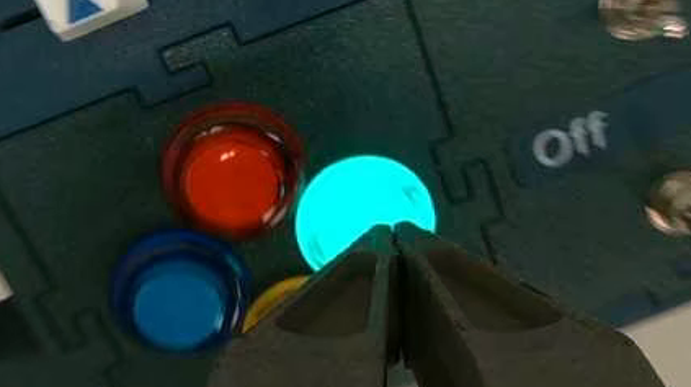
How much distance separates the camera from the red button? about 15.2 cm
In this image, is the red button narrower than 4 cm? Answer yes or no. yes
